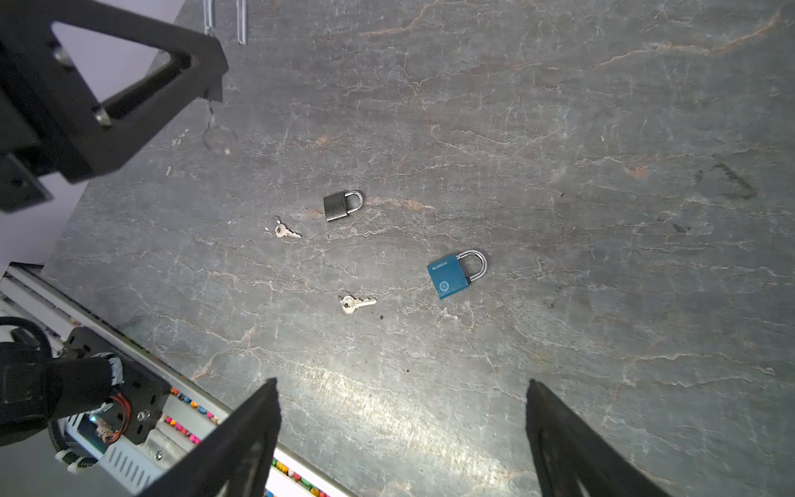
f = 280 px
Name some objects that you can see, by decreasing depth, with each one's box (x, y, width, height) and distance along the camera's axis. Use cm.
- black padlock: [323, 191, 40, 31]; 35.2 cm
- silver key: [340, 295, 37, 19]; 33.4 cm
- blue padlock: [427, 250, 60, 49]; 30.2 cm

